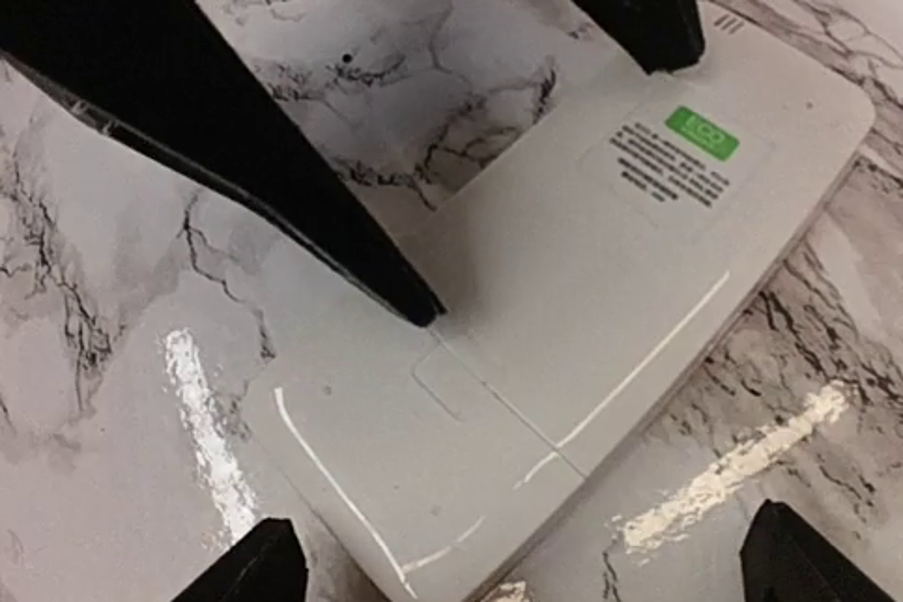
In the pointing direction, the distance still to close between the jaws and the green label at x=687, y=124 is 6.0 cm.
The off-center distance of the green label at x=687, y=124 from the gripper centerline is 3.3 cm right.
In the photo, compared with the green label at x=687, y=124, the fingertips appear lower.
